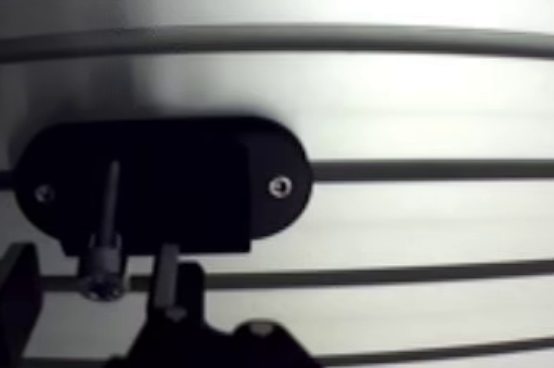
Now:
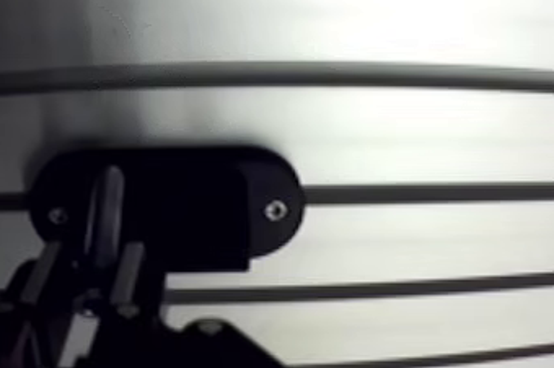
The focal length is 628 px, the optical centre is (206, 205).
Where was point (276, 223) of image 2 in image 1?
[280, 202]
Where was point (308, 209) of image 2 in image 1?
[316, 186]
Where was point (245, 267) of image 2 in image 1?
[245, 250]
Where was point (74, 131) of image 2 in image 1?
[67, 102]
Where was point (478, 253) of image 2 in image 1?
[503, 235]
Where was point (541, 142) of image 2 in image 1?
out of view
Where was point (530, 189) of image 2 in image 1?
out of view
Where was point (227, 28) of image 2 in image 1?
out of view
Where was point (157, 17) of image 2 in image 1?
out of view
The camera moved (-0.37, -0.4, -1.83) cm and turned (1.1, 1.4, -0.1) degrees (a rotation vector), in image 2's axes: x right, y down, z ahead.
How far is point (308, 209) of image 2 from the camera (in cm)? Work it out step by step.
Same point in image 1: (316, 186)
Lens distortion: small
Corrected for the turn = (316, 186) rotated by (-1.1, -1.4, 0.1) degrees = (300, 198)
Shift in y = 198 − 209 = -11 px
Pixels from centre = 198 − 205 = -7 px
Depth = (focal length × move down − pixels from centre × move ahead) / shift = (628 × (-0.4) − (-7) × (-1.83)) / (-11) = (-251.2 − 12.81) / (-11) = -264.01 / (-11) = 24.0 cm
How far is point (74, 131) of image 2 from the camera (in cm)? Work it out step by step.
Same point in image 1: (67, 102)
Lens distortion: small
Corrected for the turn = (67, 102) rotated by (-1.1, -1.4, 0.1) degrees = (51, 114)
Shift in x = 51 − 74 = -23 px
Pixels from centre = 51 − 206 = -155 px
Depth = (focal length × move right − pixels from centre × move ahead) / shift = (628 × (-0.37) − (-155) × (-1.83)) / (-23) = (-232.36 − 283.65) / (-23) = -516.01 / (-23) = 22.4 cm
